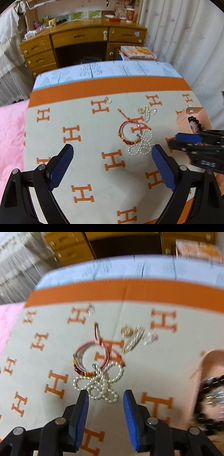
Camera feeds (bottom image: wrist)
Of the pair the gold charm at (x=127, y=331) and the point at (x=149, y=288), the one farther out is the point at (x=149, y=288).
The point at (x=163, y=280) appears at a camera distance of two hundred eighty-four millimetres.
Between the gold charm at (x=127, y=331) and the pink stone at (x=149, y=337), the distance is thirty-nine millimetres.
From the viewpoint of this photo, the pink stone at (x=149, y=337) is two hundred twenty-nine millimetres away.
